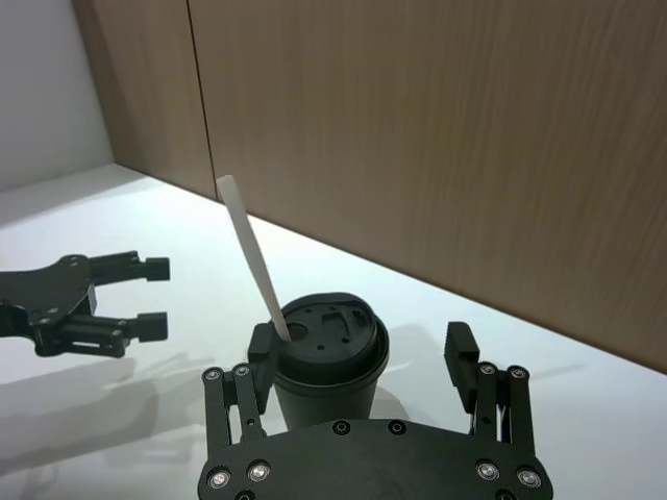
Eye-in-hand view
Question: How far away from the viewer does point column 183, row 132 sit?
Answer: 0.700 meters

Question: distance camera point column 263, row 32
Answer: 0.502 meters

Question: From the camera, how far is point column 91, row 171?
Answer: 0.826 meters

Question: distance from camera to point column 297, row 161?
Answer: 0.560 meters

